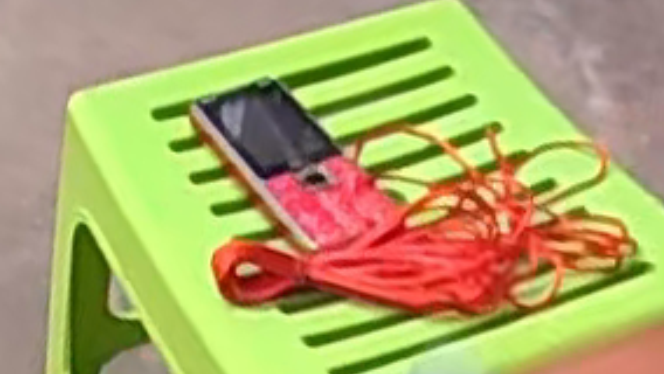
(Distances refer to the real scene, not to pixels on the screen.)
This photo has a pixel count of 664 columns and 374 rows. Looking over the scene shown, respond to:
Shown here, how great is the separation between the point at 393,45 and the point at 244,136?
0.115 m

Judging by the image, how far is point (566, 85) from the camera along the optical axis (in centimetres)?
122.1

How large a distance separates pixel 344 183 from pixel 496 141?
0.315ft

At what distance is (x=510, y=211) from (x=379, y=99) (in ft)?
0.363

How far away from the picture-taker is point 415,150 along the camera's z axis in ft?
2.612

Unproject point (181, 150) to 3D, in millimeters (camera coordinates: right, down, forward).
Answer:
(-77, -18, 784)

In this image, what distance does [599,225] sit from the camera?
2.448 ft

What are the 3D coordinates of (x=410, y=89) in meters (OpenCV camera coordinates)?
(0.042, -0.052, 0.824)

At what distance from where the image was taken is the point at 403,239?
71.7cm

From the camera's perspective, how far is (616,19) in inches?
50.30

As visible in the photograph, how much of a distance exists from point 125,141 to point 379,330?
0.179m

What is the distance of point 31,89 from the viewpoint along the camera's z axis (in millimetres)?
1194

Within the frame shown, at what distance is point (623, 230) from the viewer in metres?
0.743

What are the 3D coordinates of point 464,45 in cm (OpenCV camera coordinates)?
(7.2, -7.7, 84.5)

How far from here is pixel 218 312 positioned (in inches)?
27.59

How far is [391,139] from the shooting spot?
0.798m

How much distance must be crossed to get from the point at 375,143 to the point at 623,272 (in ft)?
0.481
